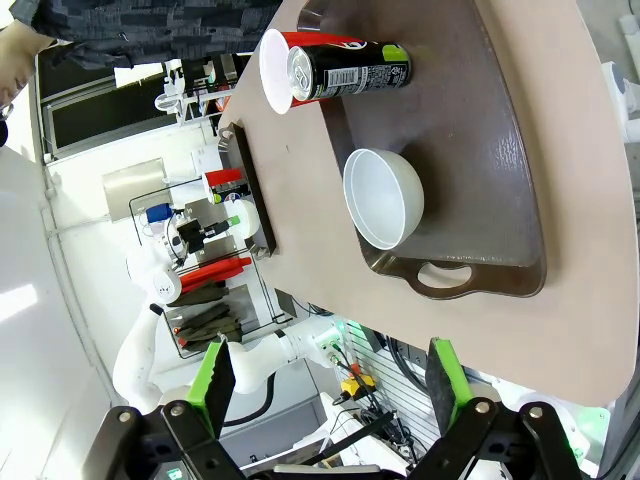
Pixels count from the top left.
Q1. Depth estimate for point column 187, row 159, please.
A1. ~4.12 m

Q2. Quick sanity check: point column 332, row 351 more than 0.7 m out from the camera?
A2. Yes

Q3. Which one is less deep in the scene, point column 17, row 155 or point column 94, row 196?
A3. Point column 17, row 155

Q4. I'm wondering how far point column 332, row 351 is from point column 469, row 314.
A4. ~0.79 m

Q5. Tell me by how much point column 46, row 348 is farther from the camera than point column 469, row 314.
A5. ~2.18 m

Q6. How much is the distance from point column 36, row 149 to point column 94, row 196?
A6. ~0.99 m

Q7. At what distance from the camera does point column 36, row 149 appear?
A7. ~3.21 m

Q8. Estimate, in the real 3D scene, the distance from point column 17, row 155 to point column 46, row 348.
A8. ~2.01 m

